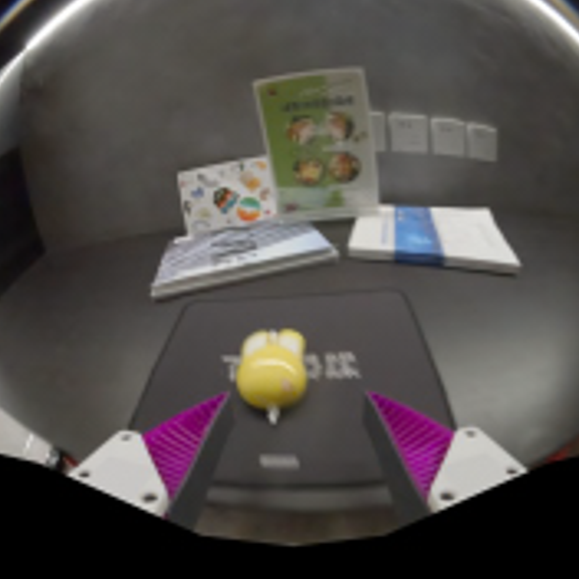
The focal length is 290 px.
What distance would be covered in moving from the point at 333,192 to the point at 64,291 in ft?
2.083

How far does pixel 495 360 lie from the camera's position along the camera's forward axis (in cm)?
24.6

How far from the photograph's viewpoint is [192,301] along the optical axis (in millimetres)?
399

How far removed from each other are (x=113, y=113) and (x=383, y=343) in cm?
80.4

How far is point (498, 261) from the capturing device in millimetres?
374

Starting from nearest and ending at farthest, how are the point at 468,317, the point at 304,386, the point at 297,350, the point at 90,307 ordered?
the point at 304,386 < the point at 297,350 < the point at 468,317 < the point at 90,307

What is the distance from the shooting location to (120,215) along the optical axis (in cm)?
69.6

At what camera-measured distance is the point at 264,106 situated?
479mm

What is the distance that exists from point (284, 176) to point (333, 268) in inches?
9.48

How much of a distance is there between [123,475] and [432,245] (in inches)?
19.19

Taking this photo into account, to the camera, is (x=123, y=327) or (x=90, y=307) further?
(x=90, y=307)

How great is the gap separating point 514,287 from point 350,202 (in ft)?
1.206

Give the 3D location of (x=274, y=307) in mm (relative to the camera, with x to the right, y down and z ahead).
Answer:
(-19, 23, 367)

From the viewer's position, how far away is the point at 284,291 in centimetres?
40.8

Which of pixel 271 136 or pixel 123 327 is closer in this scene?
pixel 123 327

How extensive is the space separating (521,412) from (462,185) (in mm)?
590

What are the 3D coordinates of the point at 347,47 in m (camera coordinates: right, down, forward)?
(0.123, -0.525, 0.446)

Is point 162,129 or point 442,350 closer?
point 442,350

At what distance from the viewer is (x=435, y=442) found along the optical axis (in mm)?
93

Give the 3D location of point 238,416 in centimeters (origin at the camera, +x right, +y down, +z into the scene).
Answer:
(-4.6, 11.3, 23.7)

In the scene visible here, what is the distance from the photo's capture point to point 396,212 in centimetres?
56.2

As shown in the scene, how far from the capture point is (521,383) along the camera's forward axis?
8.32 inches

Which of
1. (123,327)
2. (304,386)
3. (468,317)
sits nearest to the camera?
(304,386)
